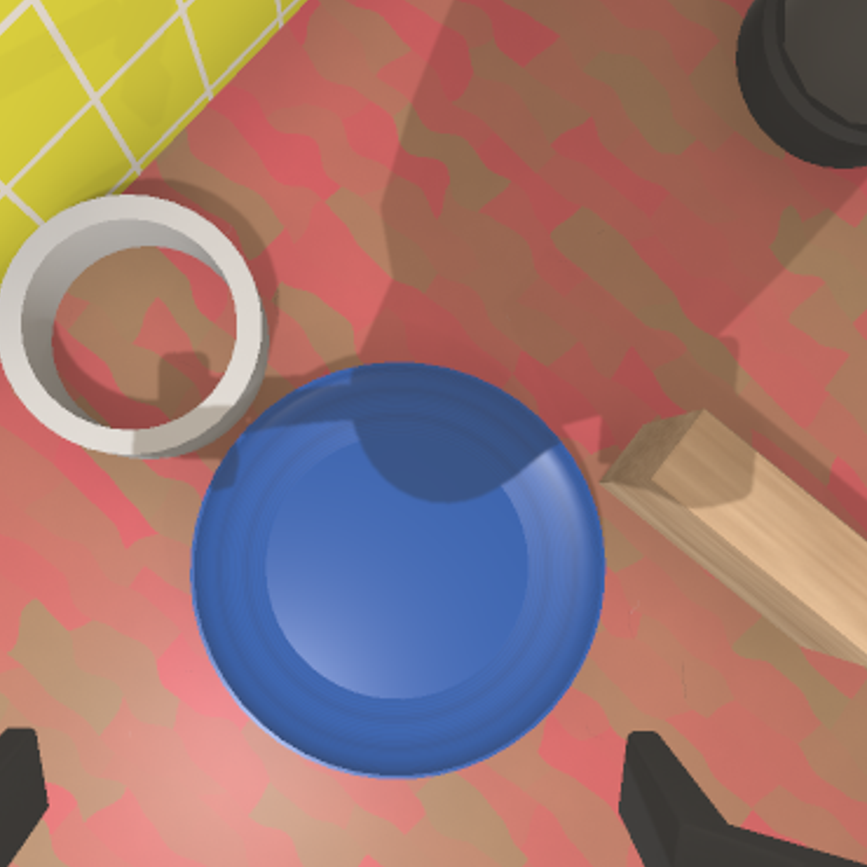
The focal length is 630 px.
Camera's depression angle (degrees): 80
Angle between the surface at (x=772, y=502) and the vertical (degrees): 90
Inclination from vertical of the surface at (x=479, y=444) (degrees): 75
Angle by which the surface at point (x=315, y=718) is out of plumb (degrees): 71
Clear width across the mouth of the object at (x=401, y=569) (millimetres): 156
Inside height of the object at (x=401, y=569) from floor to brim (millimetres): 11
